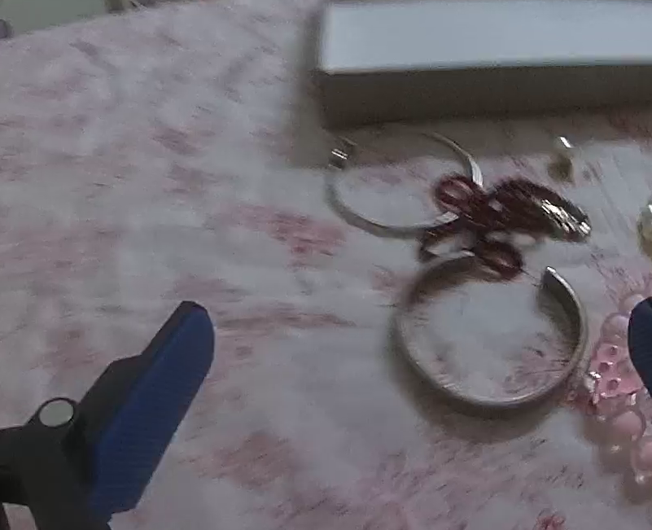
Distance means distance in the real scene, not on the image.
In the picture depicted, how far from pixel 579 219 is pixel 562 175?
31 mm

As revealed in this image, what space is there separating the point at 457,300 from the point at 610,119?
15.2 centimetres

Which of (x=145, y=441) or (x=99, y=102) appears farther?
(x=99, y=102)

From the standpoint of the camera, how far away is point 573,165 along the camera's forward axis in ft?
0.707

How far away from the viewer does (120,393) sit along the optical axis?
0.081 metres

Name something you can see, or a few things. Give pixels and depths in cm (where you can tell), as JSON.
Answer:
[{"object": "silver cuff bangle", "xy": [490, 345]}, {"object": "thin silver bangle", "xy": [402, 186]}, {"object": "pink bead bracelet", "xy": [636, 418]}, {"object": "empty grey tray", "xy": [531, 93], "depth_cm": 23.5}]

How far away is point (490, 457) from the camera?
14.0 cm

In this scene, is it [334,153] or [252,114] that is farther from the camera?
[252,114]

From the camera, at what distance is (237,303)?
192 mm

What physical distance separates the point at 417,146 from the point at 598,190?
0.300ft

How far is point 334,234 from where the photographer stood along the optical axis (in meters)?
0.208

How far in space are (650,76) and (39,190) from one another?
35.4 centimetres

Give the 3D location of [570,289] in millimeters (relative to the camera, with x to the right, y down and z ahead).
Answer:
(87, 11, 165)

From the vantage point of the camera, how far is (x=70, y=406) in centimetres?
7.6

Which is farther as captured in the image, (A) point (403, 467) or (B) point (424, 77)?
(B) point (424, 77)

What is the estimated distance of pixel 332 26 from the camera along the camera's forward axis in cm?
34.1

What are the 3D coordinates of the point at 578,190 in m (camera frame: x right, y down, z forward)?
(0.114, -0.032, 0.205)

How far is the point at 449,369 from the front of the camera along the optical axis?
0.162m
